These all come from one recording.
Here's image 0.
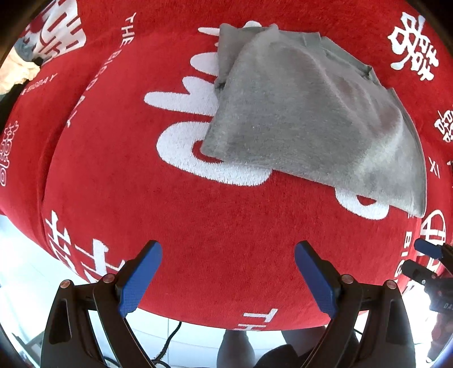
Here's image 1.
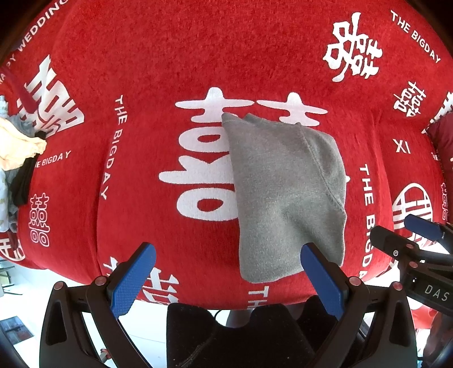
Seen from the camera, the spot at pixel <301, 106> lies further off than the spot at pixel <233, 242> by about 0.070 m.
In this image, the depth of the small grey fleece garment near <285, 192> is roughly 0.261 m.
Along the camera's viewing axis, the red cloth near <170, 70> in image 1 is 0.305 m out.
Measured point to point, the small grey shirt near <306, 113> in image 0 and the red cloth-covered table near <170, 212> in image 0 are 0.194 m apart.
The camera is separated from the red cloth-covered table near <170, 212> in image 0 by 0.182 m.
